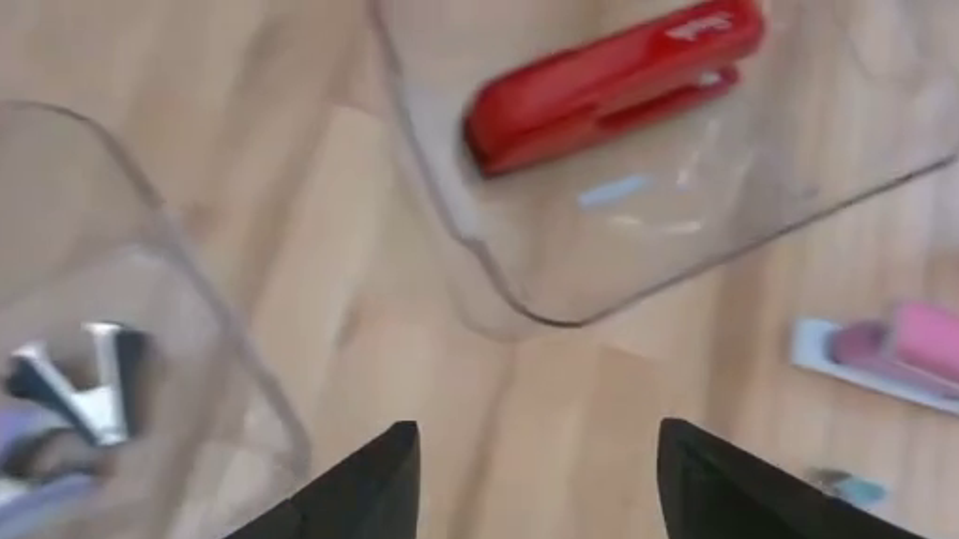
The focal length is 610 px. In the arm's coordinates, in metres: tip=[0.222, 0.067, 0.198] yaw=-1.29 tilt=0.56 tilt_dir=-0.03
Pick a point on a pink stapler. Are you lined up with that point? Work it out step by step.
Pink stapler: pixel (928, 357)
Where the gripper would land: (430, 445)
Error right in the picture ≈ 0.241 m
Error up in the picture ≈ 0.043 m
Picture right, in the arm's axes = (cos(yaw), sin(yaw)) = (cos(-1.29), sin(-1.29)) = (0.277, -0.961)
Picture up, in the arm's axes = (-sin(yaw), cos(yaw)) = (0.961, 0.277)
Move = error right × picture right + error up × picture up = 0.241 × (0.277, -0.961) + 0.043 × (0.961, 0.277) = (0.108, -0.220) m
New position = tip + move = (0.222, 0.067) + (0.108, -0.220) = (0.330, -0.153) m
Distance to move = √(0.108² + (-0.220)²) = 0.245 m
Lined up (within 0.02 m)? 0.245 ≥ 0.02, so no
